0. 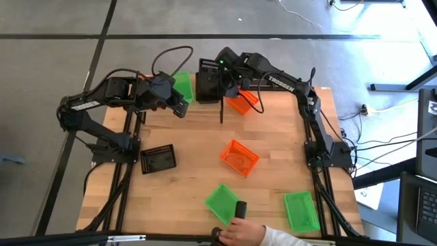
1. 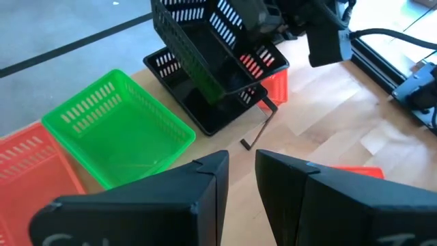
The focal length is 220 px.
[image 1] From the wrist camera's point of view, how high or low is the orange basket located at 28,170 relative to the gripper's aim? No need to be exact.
107 mm down

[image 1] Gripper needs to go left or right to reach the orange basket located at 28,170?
left

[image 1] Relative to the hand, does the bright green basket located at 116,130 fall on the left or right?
left

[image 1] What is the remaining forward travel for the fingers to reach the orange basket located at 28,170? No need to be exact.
approx. 167 mm

